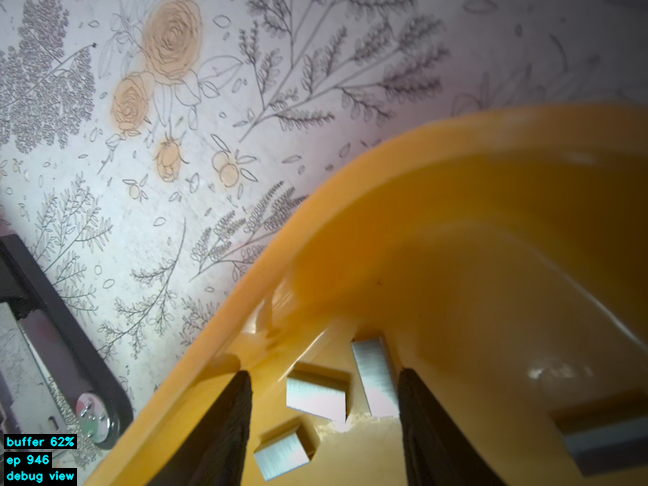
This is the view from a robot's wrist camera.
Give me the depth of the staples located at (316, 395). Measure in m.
0.116 metres
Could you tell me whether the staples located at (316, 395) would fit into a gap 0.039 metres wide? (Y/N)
Y
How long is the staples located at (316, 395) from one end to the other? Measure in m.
0.026 metres
